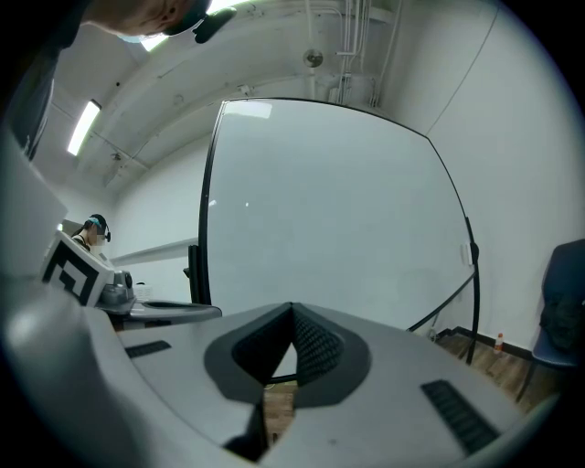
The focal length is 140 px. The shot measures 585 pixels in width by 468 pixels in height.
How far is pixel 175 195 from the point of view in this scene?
1422mm

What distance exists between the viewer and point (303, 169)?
13.95 inches

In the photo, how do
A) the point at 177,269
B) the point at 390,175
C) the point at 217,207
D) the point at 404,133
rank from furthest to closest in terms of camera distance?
1. the point at 177,269
2. the point at 404,133
3. the point at 390,175
4. the point at 217,207

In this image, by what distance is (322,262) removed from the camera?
309 millimetres

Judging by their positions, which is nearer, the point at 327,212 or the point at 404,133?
the point at 327,212

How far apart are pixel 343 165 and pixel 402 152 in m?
0.354

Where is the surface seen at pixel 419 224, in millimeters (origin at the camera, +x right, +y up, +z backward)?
(406, 29, -356)

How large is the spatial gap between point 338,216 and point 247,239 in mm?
227

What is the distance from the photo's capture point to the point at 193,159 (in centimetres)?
147.0

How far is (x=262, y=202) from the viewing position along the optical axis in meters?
0.323

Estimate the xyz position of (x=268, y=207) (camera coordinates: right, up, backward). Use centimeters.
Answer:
(-6.0, 6.1, -32.1)

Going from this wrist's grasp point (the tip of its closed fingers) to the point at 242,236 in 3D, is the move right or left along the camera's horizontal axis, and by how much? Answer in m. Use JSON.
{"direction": "left", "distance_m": 0.108}

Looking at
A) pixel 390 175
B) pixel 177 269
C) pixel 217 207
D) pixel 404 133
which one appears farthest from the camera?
pixel 177 269

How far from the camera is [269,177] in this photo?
0.338 m

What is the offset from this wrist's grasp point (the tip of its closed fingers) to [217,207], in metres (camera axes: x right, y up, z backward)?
(-0.177, 0.117, -0.197)

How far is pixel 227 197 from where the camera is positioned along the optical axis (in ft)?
1.026

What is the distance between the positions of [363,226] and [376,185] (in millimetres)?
141

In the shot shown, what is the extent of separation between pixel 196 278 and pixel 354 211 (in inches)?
15.87

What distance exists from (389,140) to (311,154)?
0.394 m

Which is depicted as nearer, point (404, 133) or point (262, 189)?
point (262, 189)

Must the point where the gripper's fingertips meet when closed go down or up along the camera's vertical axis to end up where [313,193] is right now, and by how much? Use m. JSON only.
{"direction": "up", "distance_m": 0.155}

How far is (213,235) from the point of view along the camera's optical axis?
28.8cm

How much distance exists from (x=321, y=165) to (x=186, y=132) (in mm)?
2305

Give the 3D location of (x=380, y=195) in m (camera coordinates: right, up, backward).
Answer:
(0.252, 0.111, -0.354)

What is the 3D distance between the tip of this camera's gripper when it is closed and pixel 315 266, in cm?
20.9

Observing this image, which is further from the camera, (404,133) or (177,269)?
(177,269)

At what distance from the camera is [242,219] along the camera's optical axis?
0.307m
